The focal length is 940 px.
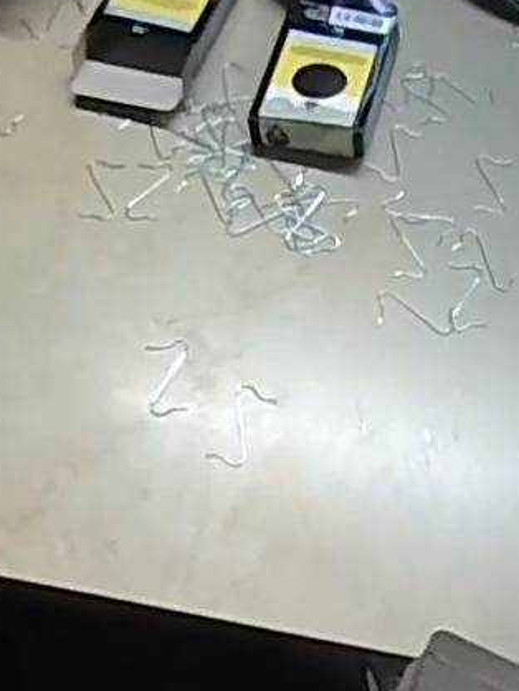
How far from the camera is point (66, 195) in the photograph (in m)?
0.447

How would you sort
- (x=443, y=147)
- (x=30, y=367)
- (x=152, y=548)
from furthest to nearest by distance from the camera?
(x=443, y=147)
(x=30, y=367)
(x=152, y=548)

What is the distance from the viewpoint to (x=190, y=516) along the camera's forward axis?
36.5cm

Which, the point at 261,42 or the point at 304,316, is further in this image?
the point at 261,42

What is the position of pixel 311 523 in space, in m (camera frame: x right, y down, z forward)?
(0.020, 0.068, 0.362)

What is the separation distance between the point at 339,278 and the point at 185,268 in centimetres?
6.8

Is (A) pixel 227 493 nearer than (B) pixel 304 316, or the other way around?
(A) pixel 227 493

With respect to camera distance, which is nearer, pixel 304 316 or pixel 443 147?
pixel 304 316

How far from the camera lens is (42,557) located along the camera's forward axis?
362mm

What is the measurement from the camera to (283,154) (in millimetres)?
454

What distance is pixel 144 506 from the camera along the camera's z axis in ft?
1.211

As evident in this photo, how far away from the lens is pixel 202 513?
366mm

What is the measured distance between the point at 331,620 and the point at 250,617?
0.096 feet

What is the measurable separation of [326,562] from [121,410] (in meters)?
0.104

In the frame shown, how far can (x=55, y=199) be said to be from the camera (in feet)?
1.465

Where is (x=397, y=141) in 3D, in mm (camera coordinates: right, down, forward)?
(68, -100, 458)

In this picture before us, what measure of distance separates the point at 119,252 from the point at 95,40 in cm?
12.1

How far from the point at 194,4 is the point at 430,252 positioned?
17.6 cm

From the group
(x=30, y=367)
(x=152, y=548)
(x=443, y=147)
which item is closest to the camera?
(x=152, y=548)

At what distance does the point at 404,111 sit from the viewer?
46.8cm

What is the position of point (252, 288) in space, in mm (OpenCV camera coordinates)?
(-3, -25, 419)

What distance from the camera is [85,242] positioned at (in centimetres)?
43.4

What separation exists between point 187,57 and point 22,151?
0.298 feet
